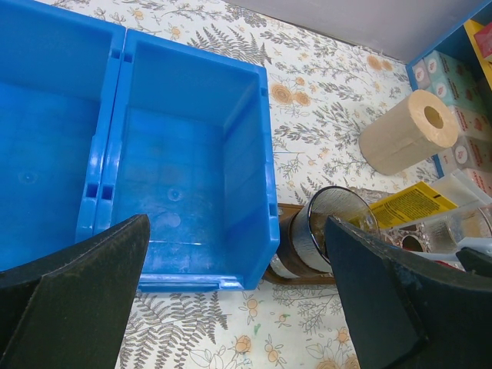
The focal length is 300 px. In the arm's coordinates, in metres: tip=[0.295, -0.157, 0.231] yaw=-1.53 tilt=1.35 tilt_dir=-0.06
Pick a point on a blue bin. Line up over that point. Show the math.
Blue bin: pixel (188, 163)
Where the gripper would land: (167, 274)
Offset right in the image ≈ 0.021 m
Offset up in the image ≈ 0.146 m
Image right, in the arm's axes = (cos(yaw), sin(yaw)) = (cos(-1.53), sin(-1.53)) = (0.041, -0.999)
Image up, in the arm's axes = (-sin(yaw), cos(yaw)) = (0.999, 0.041)
Move = offset right · image right + offset up · image up = 0.021 · (0.041, -0.999) + 0.146 · (0.999, 0.041) = (0.147, -0.015) m
Goal = tip + move = (0.295, -0.157) + (0.147, -0.015) = (0.442, -0.172) m
Distance to move = √(0.147² + (-0.015)²) = 0.148 m
Lined up already (within 0.02 m)? 0.148 ≥ 0.02, so no
